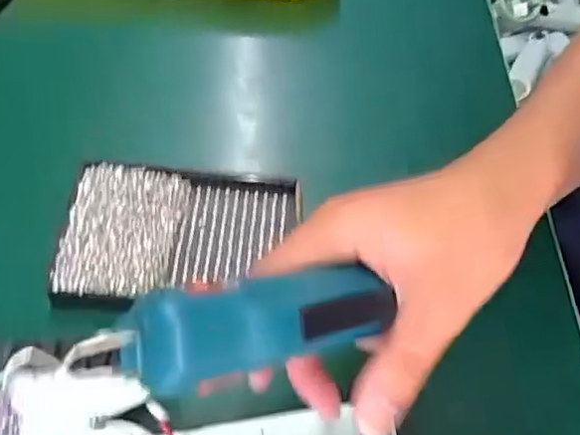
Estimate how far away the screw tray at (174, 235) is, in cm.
38.3
